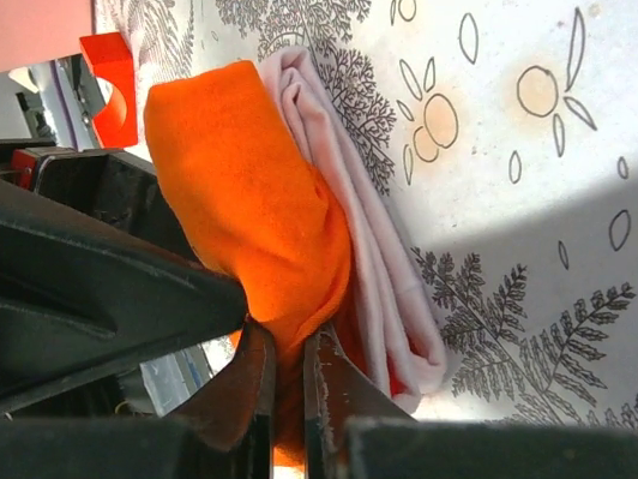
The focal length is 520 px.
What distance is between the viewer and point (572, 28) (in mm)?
83

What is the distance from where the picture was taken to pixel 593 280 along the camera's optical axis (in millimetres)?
93

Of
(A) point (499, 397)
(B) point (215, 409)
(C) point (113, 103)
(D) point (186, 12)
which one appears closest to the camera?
(B) point (215, 409)

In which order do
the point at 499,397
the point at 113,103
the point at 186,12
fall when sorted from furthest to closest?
the point at 113,103 > the point at 186,12 > the point at 499,397

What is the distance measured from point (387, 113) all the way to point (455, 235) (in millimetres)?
33

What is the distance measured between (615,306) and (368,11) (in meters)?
0.081

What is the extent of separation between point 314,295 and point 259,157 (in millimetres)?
37

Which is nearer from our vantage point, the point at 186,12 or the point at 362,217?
the point at 362,217

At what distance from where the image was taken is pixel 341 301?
0.437 feet

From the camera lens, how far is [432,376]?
0.132 meters

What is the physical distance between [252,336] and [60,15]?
33.5 centimetres

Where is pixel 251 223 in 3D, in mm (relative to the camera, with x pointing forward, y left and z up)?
(129, 17, 4)

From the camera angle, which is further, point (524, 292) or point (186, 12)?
point (186, 12)

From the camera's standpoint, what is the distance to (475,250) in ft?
0.379

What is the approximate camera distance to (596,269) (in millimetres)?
92

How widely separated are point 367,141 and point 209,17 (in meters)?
0.100

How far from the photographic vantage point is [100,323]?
12.7cm

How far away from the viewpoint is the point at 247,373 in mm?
96

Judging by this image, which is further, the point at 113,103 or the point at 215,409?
the point at 113,103

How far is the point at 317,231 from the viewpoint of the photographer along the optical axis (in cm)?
13.0

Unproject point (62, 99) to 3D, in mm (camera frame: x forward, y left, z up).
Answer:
(579, 290, 159)

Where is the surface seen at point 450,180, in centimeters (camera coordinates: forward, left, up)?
(11.5, -2.9, 1.3)

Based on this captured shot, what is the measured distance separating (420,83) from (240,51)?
9.1cm
